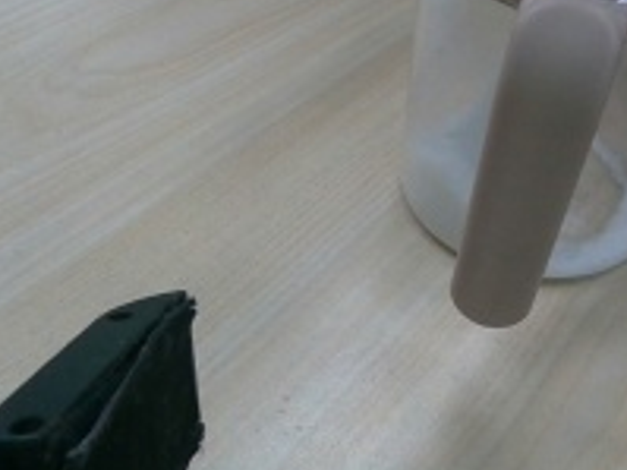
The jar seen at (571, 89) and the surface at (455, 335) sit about 8.7 cm from each other.
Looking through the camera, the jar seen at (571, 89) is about 12.6 cm away.
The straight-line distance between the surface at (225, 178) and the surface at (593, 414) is 13.7 cm.
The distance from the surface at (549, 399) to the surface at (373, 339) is 5.2 cm.
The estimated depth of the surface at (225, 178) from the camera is 23.4 cm.
